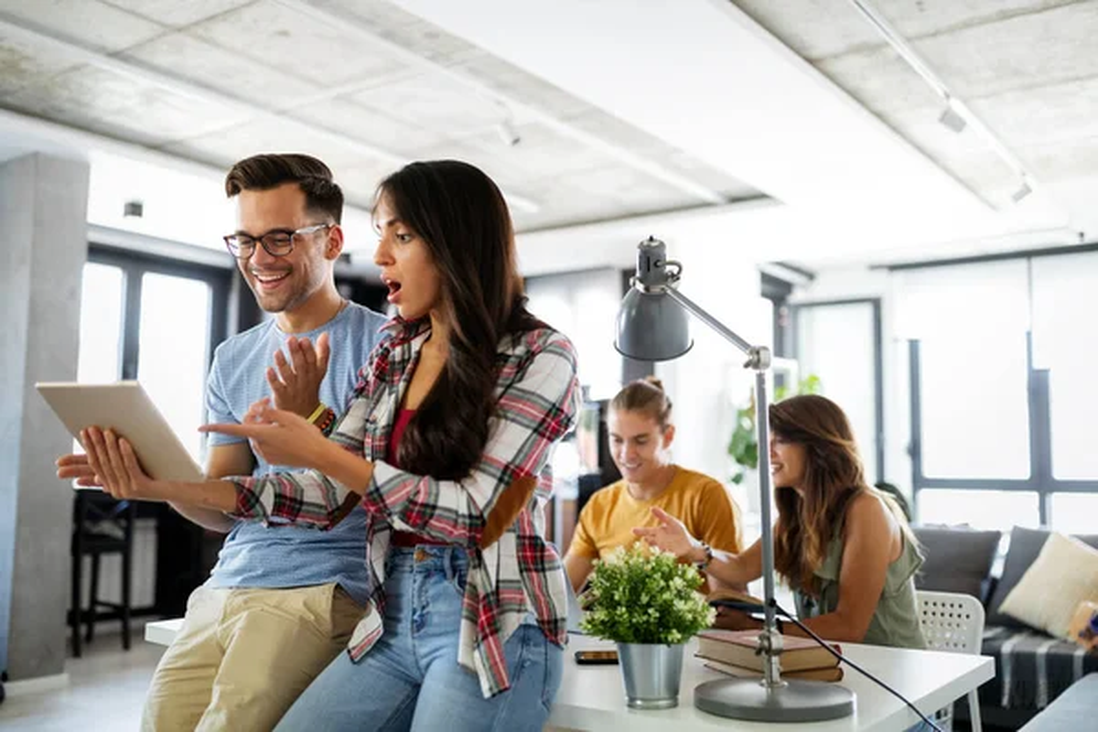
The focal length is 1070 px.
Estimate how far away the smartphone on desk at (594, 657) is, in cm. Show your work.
Edge pixels: (574, 658), (618, 657)
Real size ~ 8.1 cm
Size in pixels = sqrt((618 - 574)**2 + (658 - 657)**2) = 44 px
Depth = focal length * real size / size in pixels = 1070 * 8.1 / 44 = 197.0 cm
